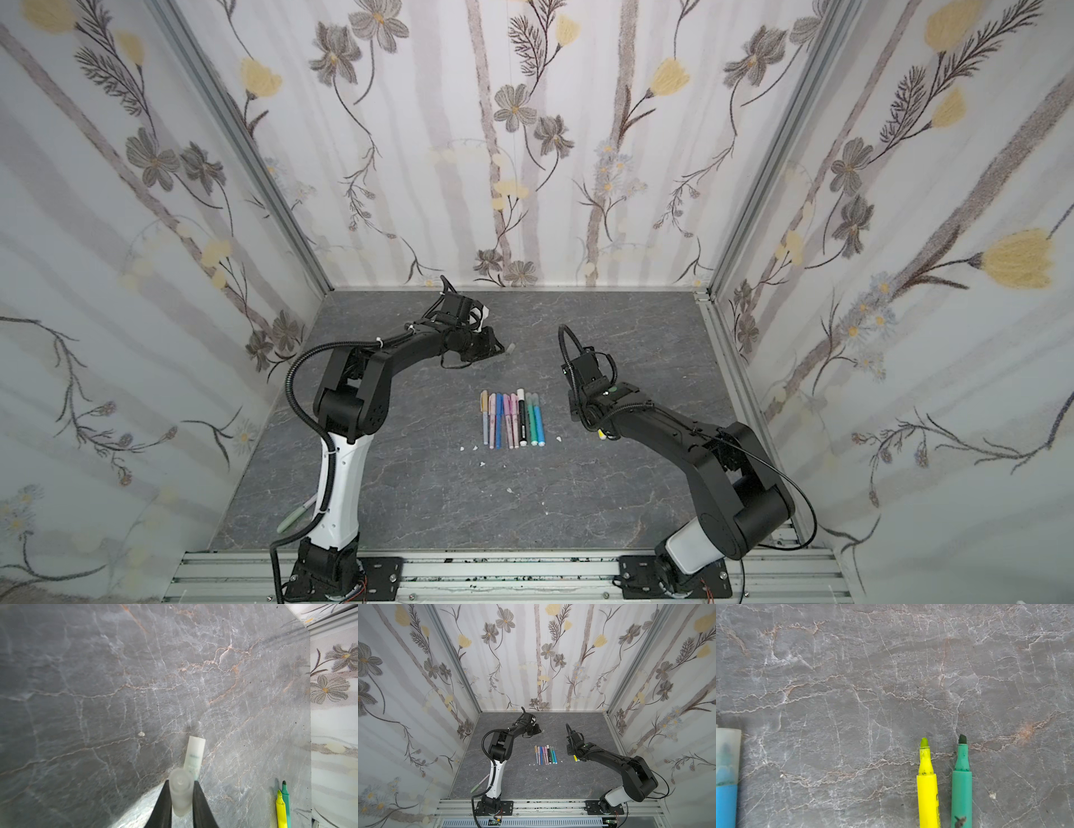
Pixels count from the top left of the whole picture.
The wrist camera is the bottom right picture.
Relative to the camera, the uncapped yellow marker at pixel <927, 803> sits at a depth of 0.140 m.
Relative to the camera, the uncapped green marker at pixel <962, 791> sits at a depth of 0.143 m.
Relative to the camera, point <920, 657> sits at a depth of 0.176 m.
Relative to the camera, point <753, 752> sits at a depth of 0.161 m.
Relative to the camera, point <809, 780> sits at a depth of 0.157 m.
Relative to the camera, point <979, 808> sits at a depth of 0.154 m.
